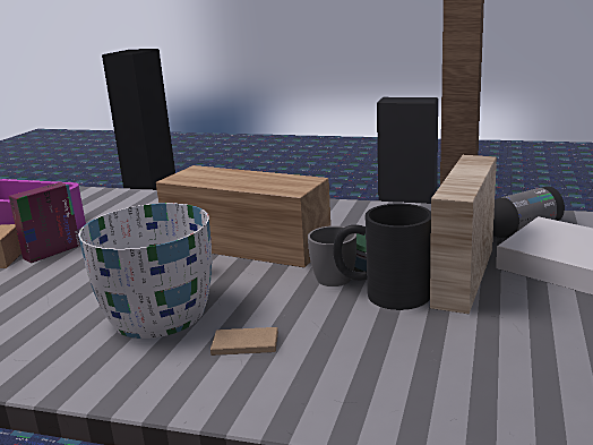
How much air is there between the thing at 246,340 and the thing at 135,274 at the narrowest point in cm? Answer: 3.4
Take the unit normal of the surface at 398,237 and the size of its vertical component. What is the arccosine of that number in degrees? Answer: 90
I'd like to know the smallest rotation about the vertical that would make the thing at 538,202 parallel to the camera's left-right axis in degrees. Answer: 25
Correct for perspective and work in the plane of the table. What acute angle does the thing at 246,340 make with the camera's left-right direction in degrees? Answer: 2
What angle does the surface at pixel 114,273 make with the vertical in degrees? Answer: 2
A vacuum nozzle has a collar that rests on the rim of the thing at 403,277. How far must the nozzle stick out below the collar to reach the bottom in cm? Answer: 9.4
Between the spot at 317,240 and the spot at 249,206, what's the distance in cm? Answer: 10.2
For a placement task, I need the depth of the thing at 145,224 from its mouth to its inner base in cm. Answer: 10.4
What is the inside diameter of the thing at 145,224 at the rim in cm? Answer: 12.7
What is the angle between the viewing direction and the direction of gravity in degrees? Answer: 69
